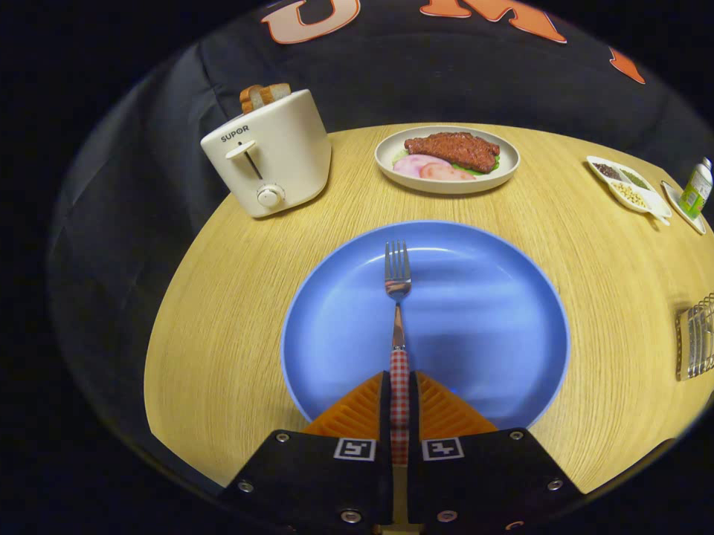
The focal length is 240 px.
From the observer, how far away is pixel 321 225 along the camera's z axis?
0.29m

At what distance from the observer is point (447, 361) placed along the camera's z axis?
0.15 metres

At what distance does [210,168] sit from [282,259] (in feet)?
1.98

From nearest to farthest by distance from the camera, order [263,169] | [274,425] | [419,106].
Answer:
[274,425]
[263,169]
[419,106]

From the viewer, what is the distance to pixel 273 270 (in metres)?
0.27

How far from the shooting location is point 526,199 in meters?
0.23

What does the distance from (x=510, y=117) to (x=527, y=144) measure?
0.527 feet

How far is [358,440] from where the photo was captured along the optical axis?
0.213 ft

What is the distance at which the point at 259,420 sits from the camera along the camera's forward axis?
164 millimetres

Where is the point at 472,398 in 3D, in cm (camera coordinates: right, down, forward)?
(7.5, 10.4, 13.0)

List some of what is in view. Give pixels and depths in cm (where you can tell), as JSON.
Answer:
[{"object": "worktop", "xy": [230, 312], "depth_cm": 24.6}, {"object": "wire cutlery holder", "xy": [708, 334]}, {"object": "blue plate", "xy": [498, 326], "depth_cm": 15.5}, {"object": "fork handle", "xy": [400, 394], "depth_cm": 11.4}]

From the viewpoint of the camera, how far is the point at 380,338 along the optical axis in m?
0.18

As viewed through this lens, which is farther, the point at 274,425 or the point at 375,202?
the point at 375,202

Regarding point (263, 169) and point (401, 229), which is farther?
point (263, 169)

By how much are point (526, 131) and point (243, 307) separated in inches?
24.28

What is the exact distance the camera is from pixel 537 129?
1.199ft

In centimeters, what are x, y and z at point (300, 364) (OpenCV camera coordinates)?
(-4.6, 8.2, 16.8)

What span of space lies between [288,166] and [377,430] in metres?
0.30
